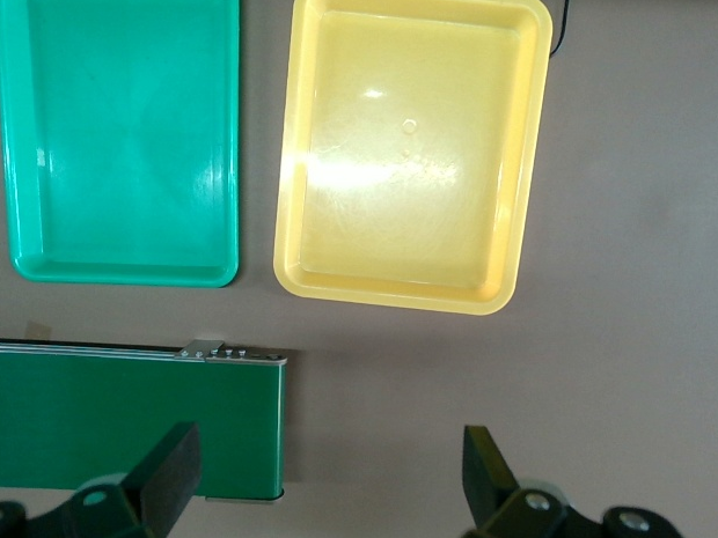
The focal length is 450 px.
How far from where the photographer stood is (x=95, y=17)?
0.487 meters

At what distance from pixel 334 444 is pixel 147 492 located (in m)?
0.456

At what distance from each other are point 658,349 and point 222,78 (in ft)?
1.933

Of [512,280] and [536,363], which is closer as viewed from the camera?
[512,280]

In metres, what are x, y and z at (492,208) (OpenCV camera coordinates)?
(0.150, -0.067, 0.501)

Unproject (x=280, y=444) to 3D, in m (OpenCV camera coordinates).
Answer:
(-0.083, 0.188, 0.477)

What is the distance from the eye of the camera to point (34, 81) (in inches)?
19.57

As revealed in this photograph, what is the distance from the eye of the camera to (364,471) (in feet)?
1.791

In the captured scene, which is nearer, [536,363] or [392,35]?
[392,35]

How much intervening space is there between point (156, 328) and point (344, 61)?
37.2 cm

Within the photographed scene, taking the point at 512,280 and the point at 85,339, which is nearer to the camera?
the point at 512,280

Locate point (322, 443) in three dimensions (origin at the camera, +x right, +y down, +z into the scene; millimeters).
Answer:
(-44, 213, 542)

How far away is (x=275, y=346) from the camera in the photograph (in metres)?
0.529

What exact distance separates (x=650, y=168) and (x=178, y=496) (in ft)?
1.819

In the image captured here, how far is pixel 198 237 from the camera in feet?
1.686

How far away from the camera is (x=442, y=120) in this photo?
49.1 centimetres

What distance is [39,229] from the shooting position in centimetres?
51.6

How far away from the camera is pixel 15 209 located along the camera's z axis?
0.494 meters

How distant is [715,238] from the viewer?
0.502 metres

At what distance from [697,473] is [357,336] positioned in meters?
0.454

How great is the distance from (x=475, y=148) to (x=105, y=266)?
1.438ft
